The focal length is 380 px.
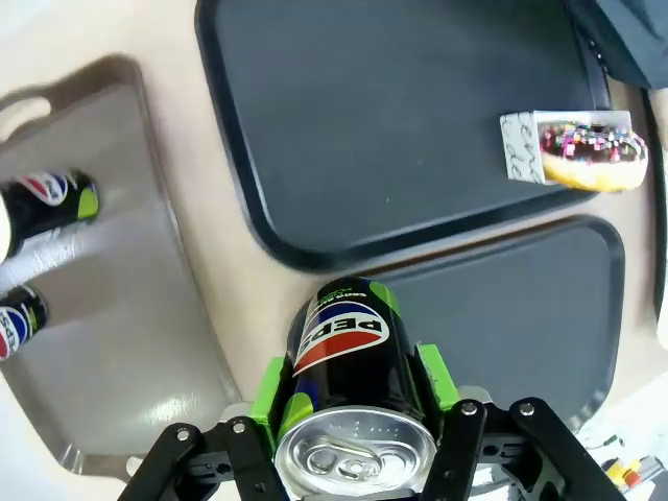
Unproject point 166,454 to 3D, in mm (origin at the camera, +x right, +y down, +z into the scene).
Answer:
(-47, 49, 85)

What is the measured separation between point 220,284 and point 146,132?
0.139 meters

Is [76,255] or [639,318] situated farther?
[639,318]

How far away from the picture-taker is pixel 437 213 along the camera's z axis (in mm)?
296

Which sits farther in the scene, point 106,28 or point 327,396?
point 106,28

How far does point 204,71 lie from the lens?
9.76 inches

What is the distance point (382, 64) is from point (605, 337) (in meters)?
0.371

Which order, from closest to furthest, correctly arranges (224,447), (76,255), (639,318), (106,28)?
1. (224,447)
2. (106,28)
3. (76,255)
4. (639,318)

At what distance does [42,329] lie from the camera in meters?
0.296

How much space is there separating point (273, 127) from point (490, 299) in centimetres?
23.5

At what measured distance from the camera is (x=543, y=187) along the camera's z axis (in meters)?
0.295

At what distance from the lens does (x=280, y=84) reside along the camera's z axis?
0.840ft

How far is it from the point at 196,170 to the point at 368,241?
147mm

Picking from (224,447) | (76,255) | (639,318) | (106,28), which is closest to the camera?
(224,447)

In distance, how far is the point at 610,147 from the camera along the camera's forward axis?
0.642ft

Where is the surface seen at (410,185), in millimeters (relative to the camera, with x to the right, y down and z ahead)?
(54, -66, 287)

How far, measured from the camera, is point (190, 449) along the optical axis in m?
0.088

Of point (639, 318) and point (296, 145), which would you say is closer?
point (296, 145)

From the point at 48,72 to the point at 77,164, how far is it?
3.85 inches

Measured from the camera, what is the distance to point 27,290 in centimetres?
27.3

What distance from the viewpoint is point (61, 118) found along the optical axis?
0.792 feet

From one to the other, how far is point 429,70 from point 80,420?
49.3 cm

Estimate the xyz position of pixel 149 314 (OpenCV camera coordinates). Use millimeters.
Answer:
(-168, 39, 300)
